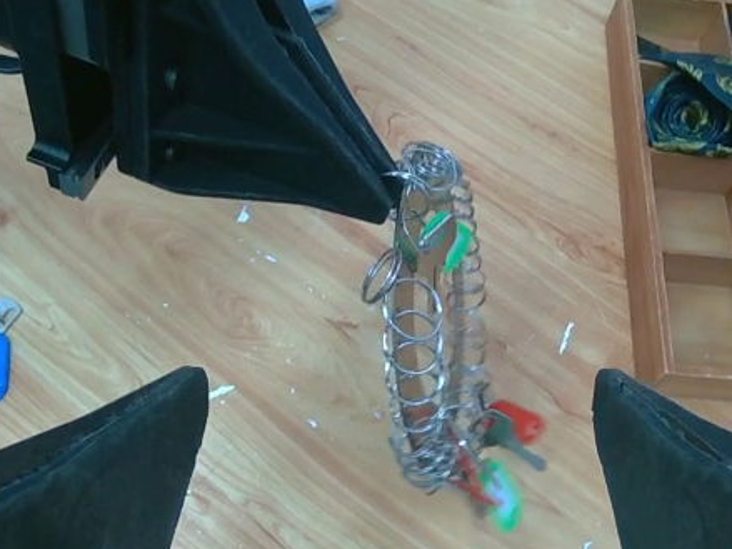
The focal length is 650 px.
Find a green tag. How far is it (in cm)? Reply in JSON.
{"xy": [502, 488], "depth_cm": 41.9}
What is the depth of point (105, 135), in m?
0.190
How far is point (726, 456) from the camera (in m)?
0.093
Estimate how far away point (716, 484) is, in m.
0.088
